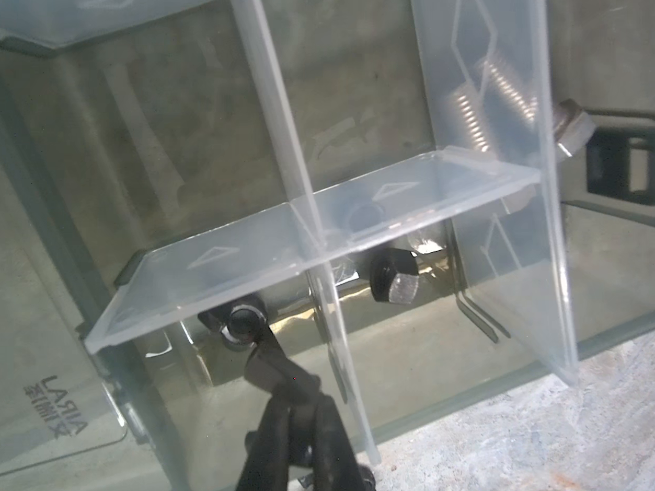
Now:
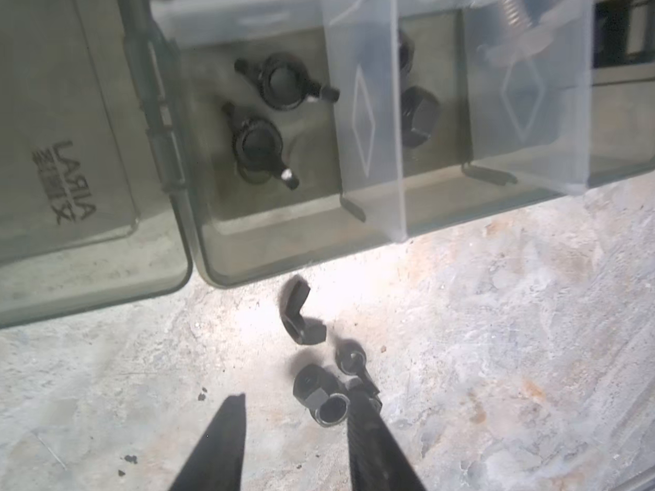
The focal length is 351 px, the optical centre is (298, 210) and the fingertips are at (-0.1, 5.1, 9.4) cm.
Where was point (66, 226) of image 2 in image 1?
[64, 439]
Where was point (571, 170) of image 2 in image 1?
[564, 356]
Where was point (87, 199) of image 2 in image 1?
[78, 418]
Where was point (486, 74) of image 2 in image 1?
[468, 222]
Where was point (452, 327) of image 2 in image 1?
[465, 438]
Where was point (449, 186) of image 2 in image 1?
[444, 329]
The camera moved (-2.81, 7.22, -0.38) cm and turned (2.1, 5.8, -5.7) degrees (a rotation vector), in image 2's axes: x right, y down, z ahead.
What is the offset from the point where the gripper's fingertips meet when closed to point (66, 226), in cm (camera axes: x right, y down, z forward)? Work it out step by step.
Same point in image 1: (64, 439)
Lens distortion: small
Corrected for the turn = (64, 439) rotated by (-2.1, -5.8, 5.7) degrees = (-24, 449)
Parallax in y = 449 - 226 = 223 px
Pixels from centre = 449 - 210 = 239 px
Depth = (focal length * move down - pixels from centre * move ahead) / parallax = (351 * 7.22 - 239 * (-0.38)) / 223 = (2534.22 - (-90.82)) / 223 = 2625.04 / 223 = 11.8 cm
Right of the camera = (x - centre x) * depth / focal length = (66 - 298) * 11.8 / 351 = -7.8 cm
Down from the camera = (y - centre y) * depth / focal length = (226 - 210) * 11.8 / 351 = 0.5 cm
From the fingertips = (right, down, depth) - fingertips = (-7.8, 0.5, 11.8) - (-0.1, 5.1, 9.4) = (-7.7, -4.6, 2.4) cm
Would closing now pinch that exact spot? no
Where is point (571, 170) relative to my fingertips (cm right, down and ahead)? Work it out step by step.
Same point in image 1: (564, 356)
Lens distortion: small
Corrected for the turn = (564, 356) rotated by (-2.1, -5.8, 5.7) degrees = (501, 384)
Parallax in y = 384 - 170 = 214 px
Pixels from centre = 384 - 210 = 174 px
Depth = (focal length * move down - pixels from centre * move ahead) / parallax = (351 * 7.22 - 174 * (-0.38)) / 214 = (2534.22 - (-66.12)) / 214 = 2600.34 / 214 = 12.2 cm
Right of the camera = (x - centre x) * depth / focal length = (571 - 298) * 12.2 / 351 = 9.5 cm
Down from the camera = (y - centre y) * depth / focal length = (170 - 210) * 12.2 / 351 = -1.4 cm
From the fingertips = (right, down, depth) - fingertips = (9.5, -1.4, 12.2) - (-0.1, 5.1, 9.4) = (9.6, -6.5, 2.8) cm
Would closing now pinch that exact spot? no
